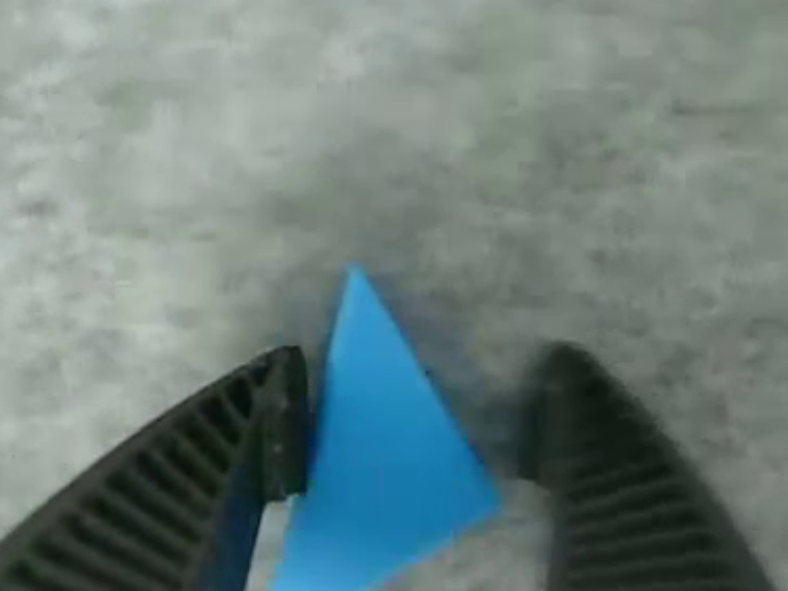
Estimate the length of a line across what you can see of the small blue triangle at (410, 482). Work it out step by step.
Actual span ≈ 2.3 cm
Edges: (312, 459), (497, 504)
Span in the image = √((497 - 312)² + (504 - 459)²) = 190 px
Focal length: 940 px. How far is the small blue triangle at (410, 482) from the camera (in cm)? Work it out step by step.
Depth = focal length · actual span / span in the image = 940 · 2.3 / 190 = 11.4 cm
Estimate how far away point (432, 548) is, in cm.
11.5
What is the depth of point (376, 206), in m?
0.123
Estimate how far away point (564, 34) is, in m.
0.121
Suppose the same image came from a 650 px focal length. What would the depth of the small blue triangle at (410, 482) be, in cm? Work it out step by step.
Depth = focal length · actual span / span in the image = 650 · 2.3 / 190 = 7.9 cm
